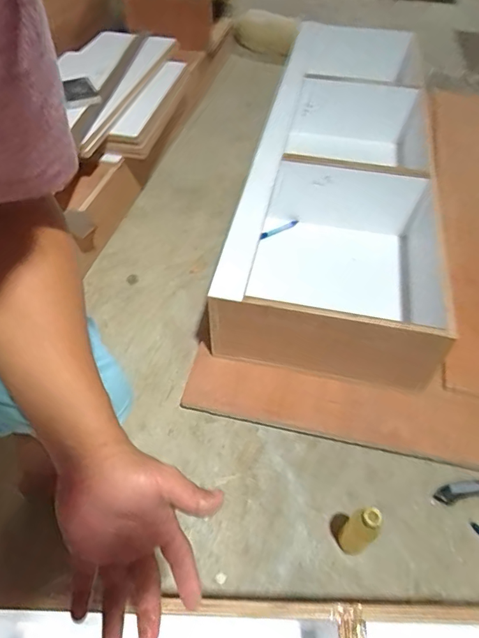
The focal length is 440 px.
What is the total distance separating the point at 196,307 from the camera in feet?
3.94

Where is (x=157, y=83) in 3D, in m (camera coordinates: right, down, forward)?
(-0.302, -0.872, 1.585)

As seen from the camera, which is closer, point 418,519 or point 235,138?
point 418,519

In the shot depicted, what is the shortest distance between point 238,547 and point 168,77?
1.52 meters

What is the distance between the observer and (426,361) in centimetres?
87.3

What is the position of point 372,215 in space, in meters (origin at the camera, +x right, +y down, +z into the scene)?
(0.385, -0.300, 1.249)

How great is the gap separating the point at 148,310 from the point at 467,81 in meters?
1.91

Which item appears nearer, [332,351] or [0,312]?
[0,312]

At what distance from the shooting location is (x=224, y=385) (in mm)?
1034

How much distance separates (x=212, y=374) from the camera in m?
1.05

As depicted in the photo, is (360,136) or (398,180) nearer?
(398,180)

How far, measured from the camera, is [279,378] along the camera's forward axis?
3.361 ft

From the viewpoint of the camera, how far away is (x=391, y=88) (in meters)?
1.53

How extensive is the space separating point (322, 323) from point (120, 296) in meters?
0.61

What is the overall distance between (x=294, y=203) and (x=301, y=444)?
0.70 metres

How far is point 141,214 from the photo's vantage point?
153.4 centimetres

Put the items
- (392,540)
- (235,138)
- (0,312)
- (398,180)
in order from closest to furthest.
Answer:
(0,312) < (392,540) < (398,180) < (235,138)

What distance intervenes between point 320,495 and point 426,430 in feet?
0.87

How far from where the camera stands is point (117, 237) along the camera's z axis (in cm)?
149.8

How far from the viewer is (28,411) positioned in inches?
14.06

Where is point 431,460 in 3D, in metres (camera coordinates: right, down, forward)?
(0.410, 0.302, 0.950)

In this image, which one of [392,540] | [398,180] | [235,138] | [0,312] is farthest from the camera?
[235,138]

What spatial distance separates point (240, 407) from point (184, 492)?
0.65 m
